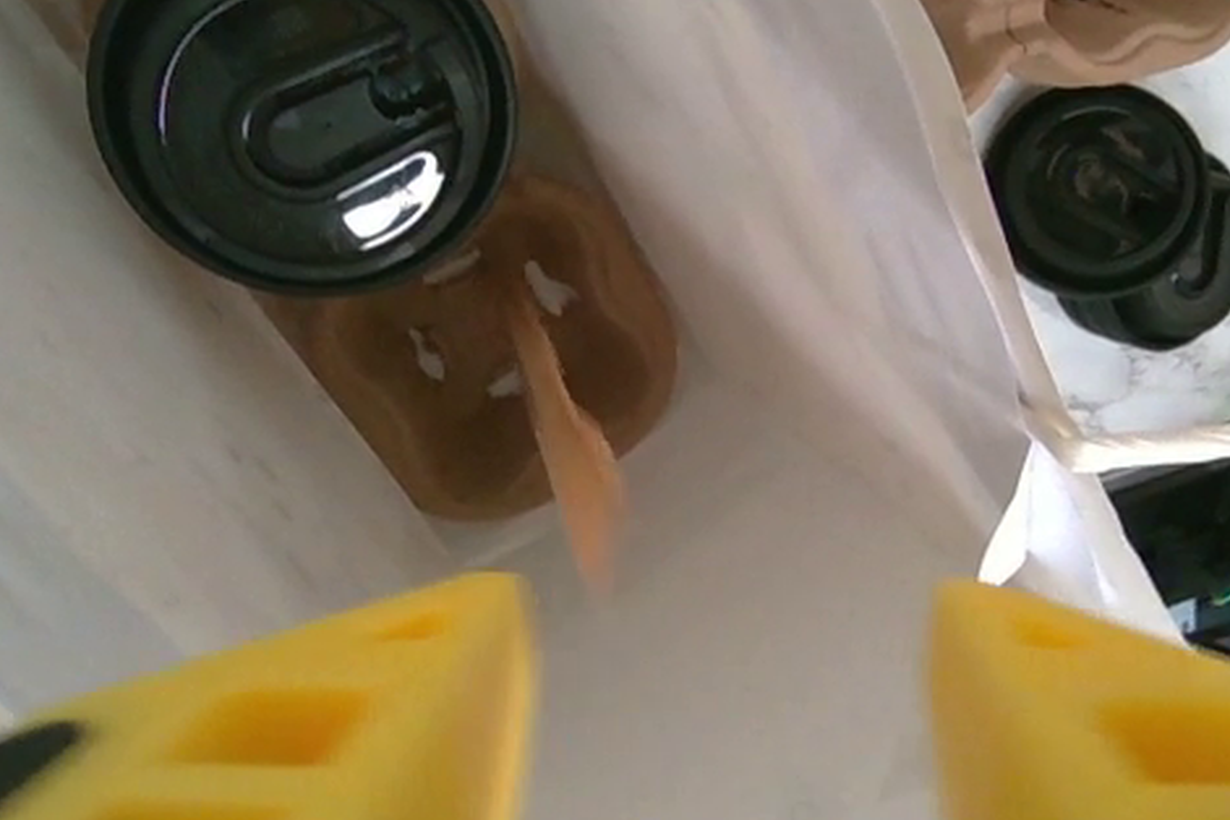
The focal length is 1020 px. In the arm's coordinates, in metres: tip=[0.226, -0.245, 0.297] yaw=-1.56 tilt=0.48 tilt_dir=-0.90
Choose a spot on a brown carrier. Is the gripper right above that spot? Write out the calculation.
Brown carrier: at (581, 291)
Going straight down, the gripper lands at: (427, 226)
Error right in the picture ≈ 0.045 m
Error up in the picture ≈ -0.018 m
Picture right, in the arm's axes = (cos(yaw), sin(yaw)) = (cos(-1.56), sin(-1.56)) = (0.011, -1.000)
Picture up, in the arm's axes = (-sin(yaw), cos(yaw)) = (1.000, 0.011)
Move = error right × picture right + error up × picture up = 0.045 × (0.011, -1.000) + (-0.018) × (1.000, 0.011) = (-0.018, -0.045) m
New position = tip + move = (0.226, -0.245) + (-0.018, -0.045) = (0.208, -0.290) m
Distance to move = √((-0.018)² + (-0.045)²) = 0.048 m
Lined up (within 0.02 m)? 0.048 ≥ 0.02, so no
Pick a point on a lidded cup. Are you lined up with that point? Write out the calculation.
Lidded cup: at (301, 118)
Going straight down, the gripper lands at: (427, 226)
Error right in the picture ≈ -0.037 m
Error up in the picture ≈ 0.042 m
Picture right, in the arm's axes = (cos(yaw), sin(yaw)) = (cos(-1.56), sin(-1.56)) = (0.011, -1.000)
Picture up, in the arm's axes = (-sin(yaw), cos(yaw)) = (1.000, 0.011)
Move = error right × picture right + error up × picture up = -0.037 × (0.011, -1.000) + 0.042 × (1.000, 0.011) = (0.042, 0.037) m
New position = tip + move = (0.226, -0.245) + (0.042, 0.037) = (0.268, -0.208) m
Distance to move = √(0.042² + 0.037²) = 0.056 m
Lined up (within 0.02 m)? 0.056 ≥ 0.02, so no
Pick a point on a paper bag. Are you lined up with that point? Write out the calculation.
Paper bag: at (753, 30)
Going straight down, the gripper lands at: (427, 226)
Error right in the picture ≈ 0.026 m
Error up in the picture ≈ 0.058 m
Picture right, in the arm's axes = (cos(yaw), sin(yaw)) = (cos(-1.56), sin(-1.56)) = (0.011, -1.000)
Picture up, in the arm's axes = (-sin(yaw), cos(yaw)) = (1.000, 0.011)
Move = error right × picture right + error up × picture up = 0.026 × (0.011, -1.000) + 0.058 × (1.000, 0.011) = (0.058, -0.025) m
New position = tip + move = (0.226, -0.245) + (0.058, -0.025) = (0.284, -0.270) m
Distance to move = √(0.058² + (-0.025)²) = 0.063 m
Lined up (within 0.02 m)? 0.063 ≥ 0.02, so no
